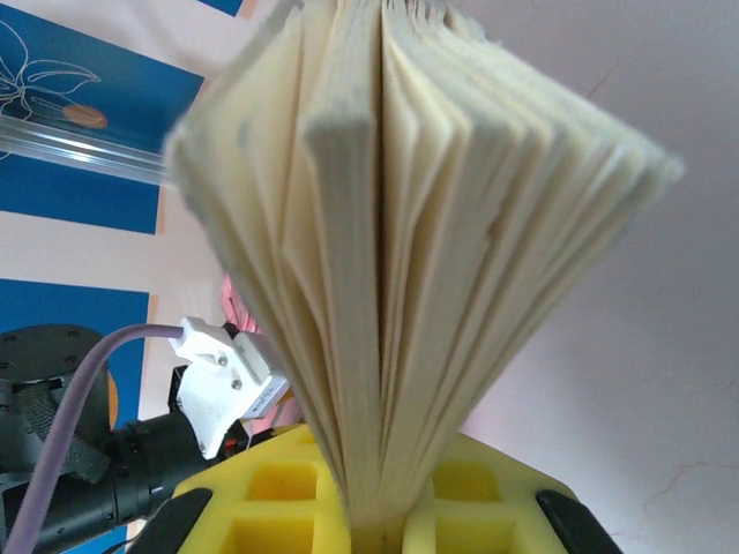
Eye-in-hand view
From the camera's point of view, is point column 721, row 170 or point column 550, row 402 farther away? Tell me briefly.
I'd go with point column 550, row 402.
Estimate depth: point column 25, row 199. Use m. No need to be exact. Tell me briefly.
It's 0.72 m away.
I need to know which of point column 25, row 337 and point column 39, row 128 is farther from the camera. Tell me briefly.
Point column 39, row 128 is further away.
what depth is point column 127, row 472 at
Use m. No need to be exact. Tell me briefly.
Roughly 0.26 m from the viewpoint.
What distance is point column 171, row 531 from the camera at in m? No need to be exact. Tell me briefly.
Maybe 0.05 m.
